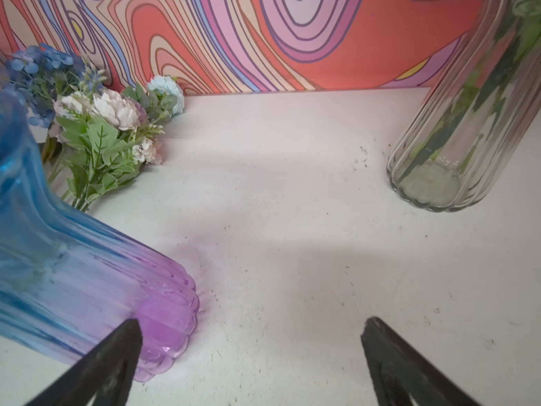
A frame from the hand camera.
If a pointer moved straight across the picture from right to left, would it pass the flower at 116,108 before the vase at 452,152?
Answer:
no
If you traced a finger across the picture starting from its left side, would it hit the vase after the flower at 116,108?
Answer:
yes
